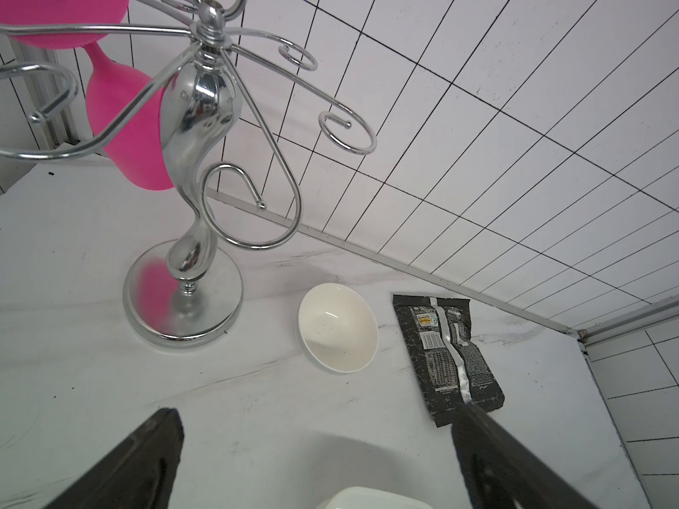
The sideways and vertical offset from the gripper's axis to the chrome rack at [191, 176] is 4 inches left and 1 inch up.
The chrome rack at [191, 176] appears at a camera distance of 9 inches.
Measured at the fingertips, my distance to the small white bowl at [338, 332] is 14 inches.
